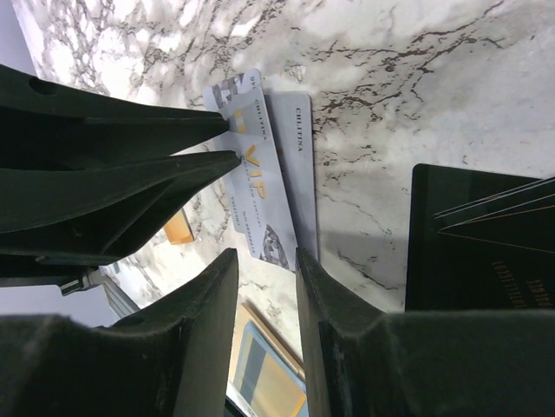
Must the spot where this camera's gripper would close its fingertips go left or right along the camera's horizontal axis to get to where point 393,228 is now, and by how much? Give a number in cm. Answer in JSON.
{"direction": "right", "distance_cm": 4.8}

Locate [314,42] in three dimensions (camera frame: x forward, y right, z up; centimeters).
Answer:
(12.6, 1.3, 6.2)

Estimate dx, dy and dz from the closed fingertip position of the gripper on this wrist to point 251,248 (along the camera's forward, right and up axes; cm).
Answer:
(5.5, -1.1, -0.3)

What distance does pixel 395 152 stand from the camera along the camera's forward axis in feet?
0.377

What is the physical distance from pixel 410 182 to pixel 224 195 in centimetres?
12.5

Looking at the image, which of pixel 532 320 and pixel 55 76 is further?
pixel 55 76

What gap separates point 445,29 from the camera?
9.2cm

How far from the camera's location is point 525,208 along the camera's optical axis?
89mm

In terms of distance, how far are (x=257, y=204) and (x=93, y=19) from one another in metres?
0.241

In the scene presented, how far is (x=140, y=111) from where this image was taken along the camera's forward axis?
148 mm

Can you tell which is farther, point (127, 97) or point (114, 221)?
point (127, 97)

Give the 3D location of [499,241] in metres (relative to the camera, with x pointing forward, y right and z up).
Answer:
(0.096, 0.063, -0.009)

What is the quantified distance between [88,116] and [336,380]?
0.438 feet

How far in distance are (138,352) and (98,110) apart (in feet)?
0.406

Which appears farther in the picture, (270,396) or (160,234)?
(160,234)

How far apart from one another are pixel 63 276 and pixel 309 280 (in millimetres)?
121

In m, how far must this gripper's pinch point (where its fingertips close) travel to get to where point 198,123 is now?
0.072

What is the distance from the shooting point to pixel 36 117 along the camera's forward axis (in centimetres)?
12.2

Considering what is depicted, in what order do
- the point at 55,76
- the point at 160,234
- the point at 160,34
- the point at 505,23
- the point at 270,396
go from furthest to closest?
the point at 55,76, the point at 160,234, the point at 270,396, the point at 160,34, the point at 505,23

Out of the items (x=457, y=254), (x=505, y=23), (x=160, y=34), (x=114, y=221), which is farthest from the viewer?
(x=160, y=34)

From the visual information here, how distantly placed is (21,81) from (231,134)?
0.300 ft

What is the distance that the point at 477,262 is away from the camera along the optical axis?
0.103m

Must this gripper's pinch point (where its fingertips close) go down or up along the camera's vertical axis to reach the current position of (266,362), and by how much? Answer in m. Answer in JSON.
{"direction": "down", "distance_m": 0.079}

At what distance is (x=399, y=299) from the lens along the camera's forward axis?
0.437 feet

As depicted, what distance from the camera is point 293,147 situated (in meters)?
0.150

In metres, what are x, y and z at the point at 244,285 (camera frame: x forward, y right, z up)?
(0.231, -0.024, -0.051)

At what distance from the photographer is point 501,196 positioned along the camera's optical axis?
0.093m
